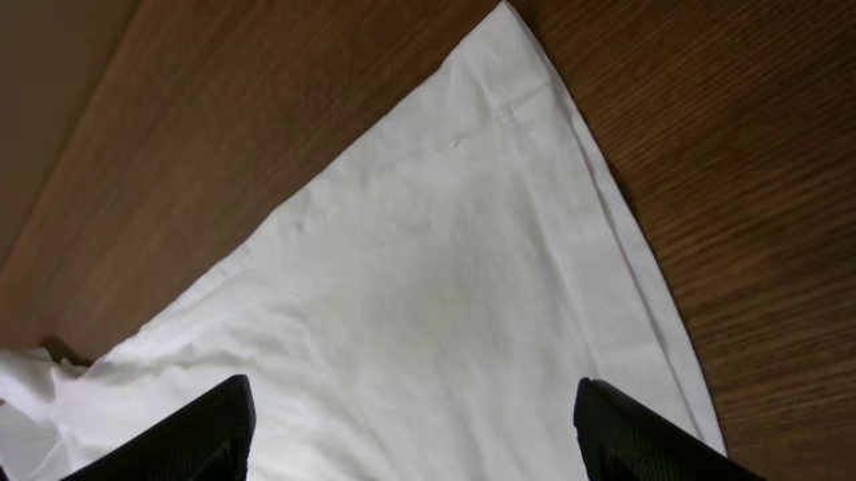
1. How far do the fingertips need to slide left or right to match up with the white fabric at 444,285?
right by 0.9 centimeters
2. Approach-axis distance from fingertips to the white fabric at 444,285, please.
1: 5.2 centimeters
2: 2.6 centimeters
3: 10.8 centimeters
3: 10.8 centimeters
